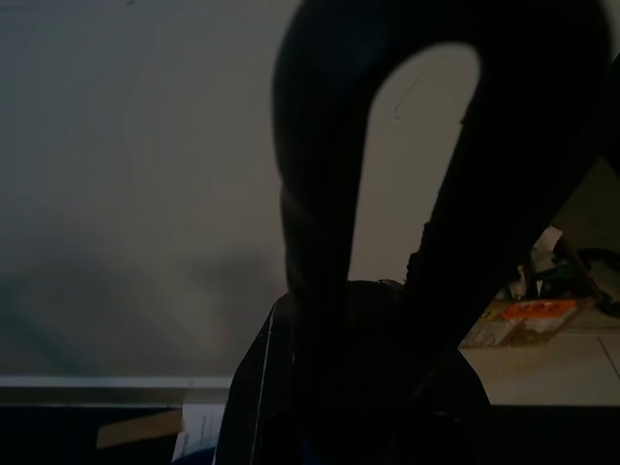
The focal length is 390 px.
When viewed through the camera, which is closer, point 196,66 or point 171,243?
point 196,66

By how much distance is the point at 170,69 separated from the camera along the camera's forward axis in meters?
0.25

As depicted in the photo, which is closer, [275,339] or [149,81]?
[275,339]

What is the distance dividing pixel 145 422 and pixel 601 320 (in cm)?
95.1

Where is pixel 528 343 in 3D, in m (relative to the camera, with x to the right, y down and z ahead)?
(0.453, 0.237, 0.805)

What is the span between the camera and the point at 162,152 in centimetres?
30.1

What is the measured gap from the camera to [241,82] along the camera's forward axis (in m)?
0.26

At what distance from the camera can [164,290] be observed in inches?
17.31

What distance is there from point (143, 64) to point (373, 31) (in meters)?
0.23

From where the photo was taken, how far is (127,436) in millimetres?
652

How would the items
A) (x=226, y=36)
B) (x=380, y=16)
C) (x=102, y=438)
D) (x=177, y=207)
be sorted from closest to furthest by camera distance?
1. (x=380, y=16)
2. (x=226, y=36)
3. (x=177, y=207)
4. (x=102, y=438)

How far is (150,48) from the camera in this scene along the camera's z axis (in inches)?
9.55

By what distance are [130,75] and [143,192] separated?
4.13 inches

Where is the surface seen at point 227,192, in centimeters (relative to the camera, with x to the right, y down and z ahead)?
(-6.8, -3.0, 33.0)

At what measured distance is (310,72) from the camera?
2.71 inches

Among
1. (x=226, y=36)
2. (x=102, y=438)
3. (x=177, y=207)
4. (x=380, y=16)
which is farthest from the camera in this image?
(x=102, y=438)

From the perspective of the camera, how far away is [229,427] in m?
0.07

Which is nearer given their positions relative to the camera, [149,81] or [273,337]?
[273,337]

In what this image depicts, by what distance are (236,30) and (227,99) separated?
0.05 meters

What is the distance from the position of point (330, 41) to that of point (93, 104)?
260 mm

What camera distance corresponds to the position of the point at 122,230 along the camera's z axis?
365 mm

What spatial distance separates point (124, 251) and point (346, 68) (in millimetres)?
375

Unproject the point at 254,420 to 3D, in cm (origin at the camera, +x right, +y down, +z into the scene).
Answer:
(-0.9, 3.2, 6.4)
